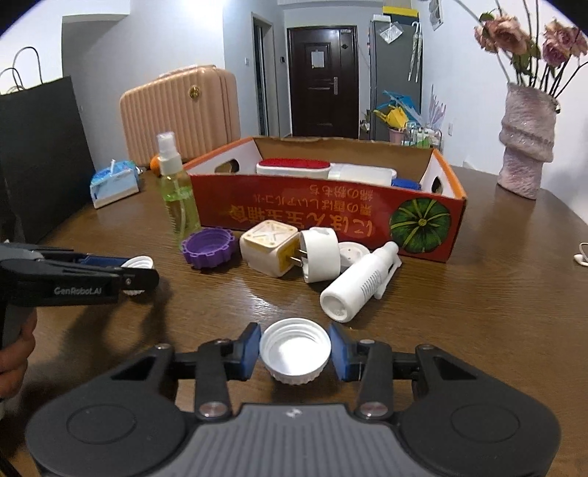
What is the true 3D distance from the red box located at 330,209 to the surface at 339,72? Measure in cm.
Approximately 463.2 centimetres.

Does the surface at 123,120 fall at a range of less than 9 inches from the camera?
No

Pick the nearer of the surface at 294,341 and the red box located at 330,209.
That's the surface at 294,341.

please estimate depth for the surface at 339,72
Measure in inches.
It's roughly 142.6 inches from the lens.

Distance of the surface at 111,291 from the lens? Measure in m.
Its depth is about 0.150 metres.

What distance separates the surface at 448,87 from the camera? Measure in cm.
It's roughly 138.2 centimetres from the lens.

